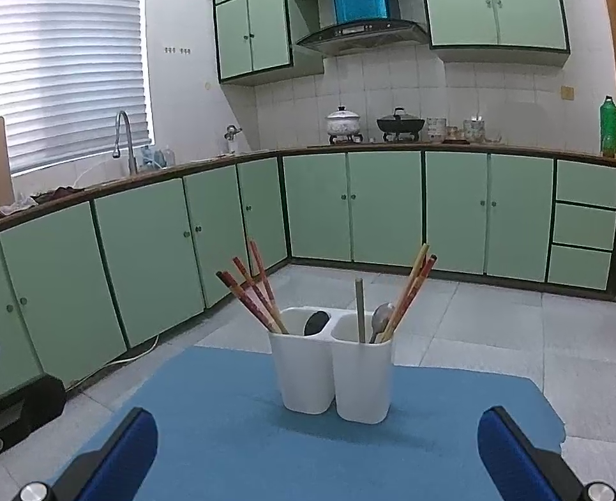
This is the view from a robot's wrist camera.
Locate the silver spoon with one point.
[382, 319]
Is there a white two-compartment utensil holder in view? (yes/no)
Yes.
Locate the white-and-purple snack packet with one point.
Not found.
